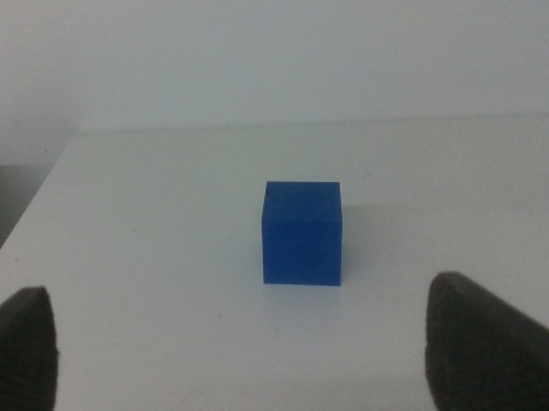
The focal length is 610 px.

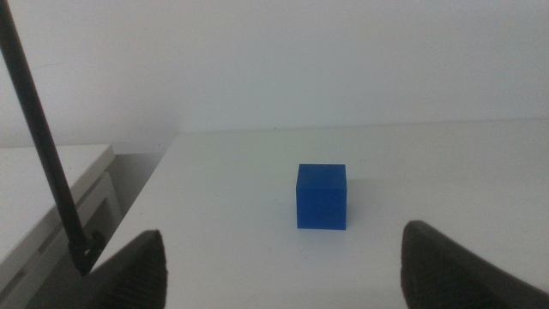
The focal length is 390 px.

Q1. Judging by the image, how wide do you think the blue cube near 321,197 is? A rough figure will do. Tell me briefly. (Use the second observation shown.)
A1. My estimate is 5 cm.

